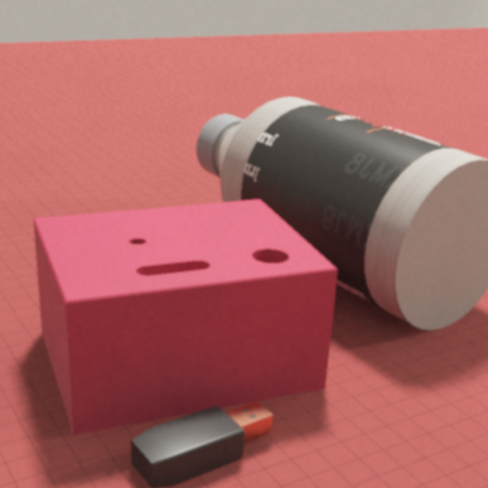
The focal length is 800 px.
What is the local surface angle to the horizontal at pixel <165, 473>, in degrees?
90
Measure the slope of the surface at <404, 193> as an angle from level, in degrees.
48
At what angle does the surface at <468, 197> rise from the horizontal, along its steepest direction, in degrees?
90
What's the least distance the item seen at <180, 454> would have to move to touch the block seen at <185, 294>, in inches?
0.4
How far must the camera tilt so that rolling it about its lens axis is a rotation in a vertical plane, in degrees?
23
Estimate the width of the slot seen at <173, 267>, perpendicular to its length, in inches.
0.3
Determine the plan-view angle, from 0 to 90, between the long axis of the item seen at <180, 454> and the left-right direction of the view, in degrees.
34
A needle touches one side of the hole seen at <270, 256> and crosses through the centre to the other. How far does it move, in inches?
0.5
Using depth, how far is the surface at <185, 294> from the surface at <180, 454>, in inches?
1.7
